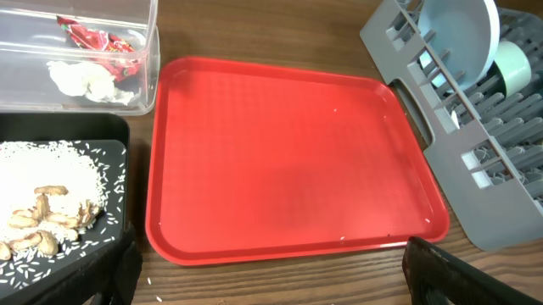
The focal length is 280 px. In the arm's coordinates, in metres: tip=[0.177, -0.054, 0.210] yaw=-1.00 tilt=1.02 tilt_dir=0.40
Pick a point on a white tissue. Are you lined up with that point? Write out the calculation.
White tissue: pixel (83, 79)
Going straight down, the gripper lands at: (213, 295)
Offset right in the picture ≈ -0.175 m
Offset up in the picture ≈ 0.212 m
Picture right, in the arm's axes = (cos(yaw), sin(yaw)) = (cos(-1.00), sin(-1.00)) = (0.540, -0.841)
Picture up, in the arm's axes = (-sin(yaw), cos(yaw)) = (0.841, 0.540)
Move = offset right × picture right + offset up × picture up = -0.175 × (0.540, -0.841) + 0.212 × (0.841, 0.540) = (0.084, 0.262) m
Goal = tip + move = (0.177, -0.054) + (0.084, 0.262) = (0.261, 0.208) m
Length of the move = √(0.084² + 0.262²) = 0.275 m
Lined up (within 0.02 m)? 0.275 ≥ 0.02, so no
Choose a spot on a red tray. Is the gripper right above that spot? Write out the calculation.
Red tray: pixel (291, 177)
Going straight down, the gripper lands at: (213, 295)
Offset right in the picture ≈ 0.087 m
Offset up in the picture ≈ 0.145 m
Picture right, in the arm's axes = (cos(yaw), sin(yaw)) = (cos(-1.00), sin(-1.00)) = (0.540, -0.841)
Picture up, in the arm's axes = (-sin(yaw), cos(yaw)) = (0.841, 0.540)
Move = offset right × picture right + offset up × picture up = 0.087 × (0.540, -0.841) + 0.145 × (0.841, 0.540) = (0.169, 0.005) m
Goal = tip + move = (0.177, -0.054) + (0.169, 0.005) = (0.346, -0.049) m
Length of the move = √(0.169² + 0.005²) = 0.169 m
Lined up (within 0.02 m)? 0.169 ≥ 0.02, so no
